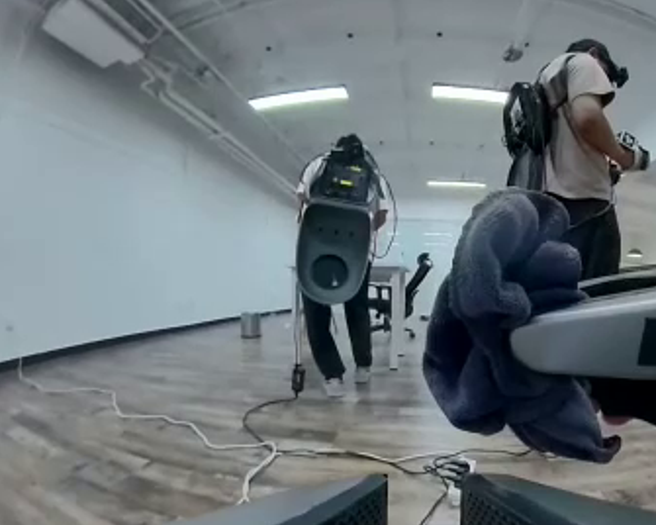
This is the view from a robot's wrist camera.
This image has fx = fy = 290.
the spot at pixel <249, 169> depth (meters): 6.02
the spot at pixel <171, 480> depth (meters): 0.80
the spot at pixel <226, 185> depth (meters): 5.46
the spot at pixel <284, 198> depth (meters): 6.79
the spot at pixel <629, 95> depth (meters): 2.24
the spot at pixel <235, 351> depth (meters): 2.90
